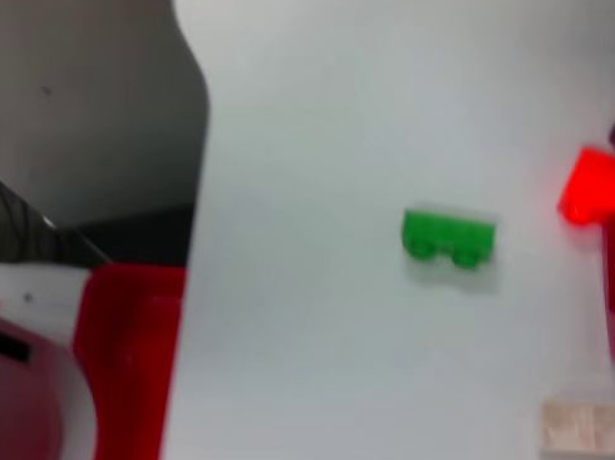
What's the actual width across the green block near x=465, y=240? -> 0.014 metres
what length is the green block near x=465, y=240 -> 0.032 metres
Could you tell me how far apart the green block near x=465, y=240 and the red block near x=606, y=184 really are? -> 0.052 metres
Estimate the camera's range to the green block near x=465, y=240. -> 0.268 metres
